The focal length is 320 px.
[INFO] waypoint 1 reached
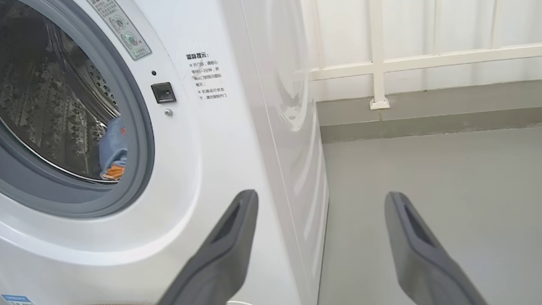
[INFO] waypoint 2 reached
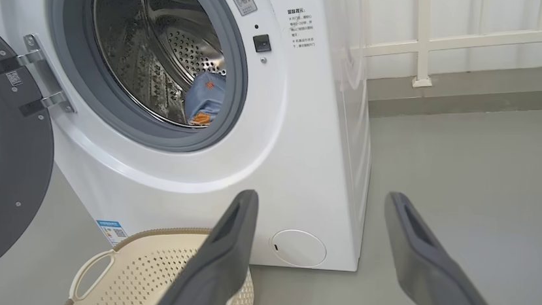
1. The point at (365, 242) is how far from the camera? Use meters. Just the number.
0.680
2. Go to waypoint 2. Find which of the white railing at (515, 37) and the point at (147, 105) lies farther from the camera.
white railing at (515, 37)
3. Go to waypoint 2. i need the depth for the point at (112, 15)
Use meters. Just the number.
0.694
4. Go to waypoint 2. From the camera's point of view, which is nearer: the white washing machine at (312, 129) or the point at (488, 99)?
white washing machine at (312, 129)
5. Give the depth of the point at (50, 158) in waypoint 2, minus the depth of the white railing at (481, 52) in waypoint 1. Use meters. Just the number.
-0.359
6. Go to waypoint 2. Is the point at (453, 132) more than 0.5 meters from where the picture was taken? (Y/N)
Y
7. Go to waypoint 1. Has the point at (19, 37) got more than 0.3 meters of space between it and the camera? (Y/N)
Y
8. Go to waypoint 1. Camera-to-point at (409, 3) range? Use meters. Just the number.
0.985
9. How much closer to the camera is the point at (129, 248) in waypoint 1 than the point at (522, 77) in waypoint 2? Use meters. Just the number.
0.529
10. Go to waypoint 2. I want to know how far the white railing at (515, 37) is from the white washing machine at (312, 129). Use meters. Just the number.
0.967
